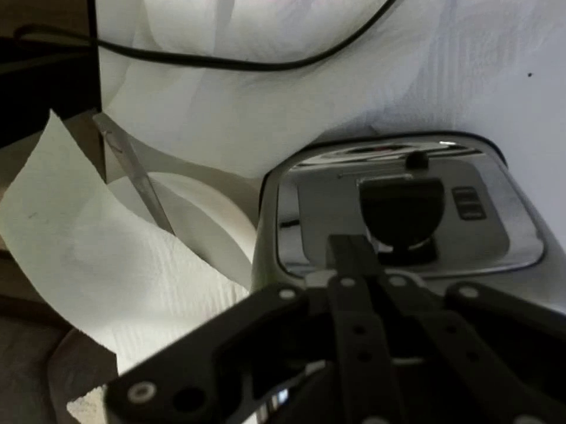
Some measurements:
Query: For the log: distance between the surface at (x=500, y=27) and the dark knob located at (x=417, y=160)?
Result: approximately 10.6 cm
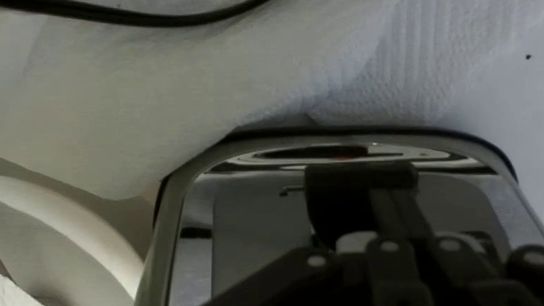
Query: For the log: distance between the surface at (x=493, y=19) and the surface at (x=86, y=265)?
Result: approximately 24.4 cm
